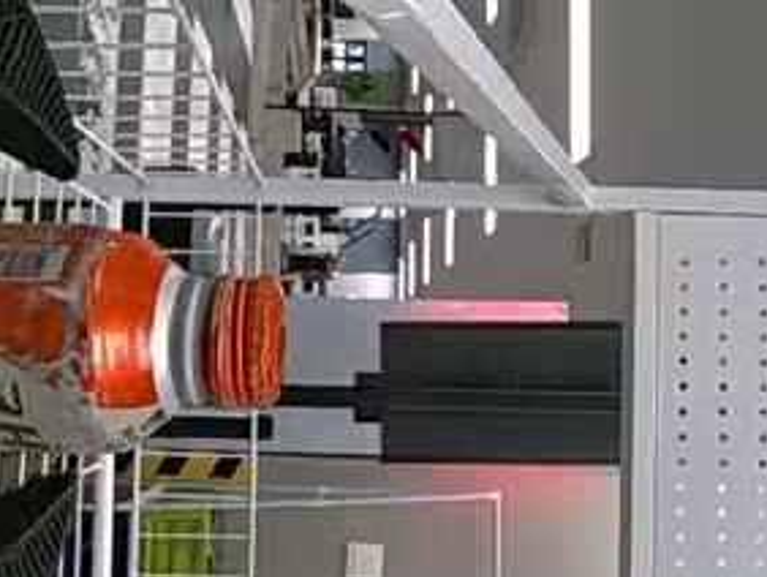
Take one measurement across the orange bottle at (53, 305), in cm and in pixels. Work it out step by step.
Actual span ≈ 5.7 cm
Opposite edges: (51, 447), (55, 227)
Apparent span = √((55 - 51)² + (447 - 227)²) = 220 px
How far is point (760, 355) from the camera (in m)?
0.371
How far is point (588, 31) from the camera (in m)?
3.939
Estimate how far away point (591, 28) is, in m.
3.923
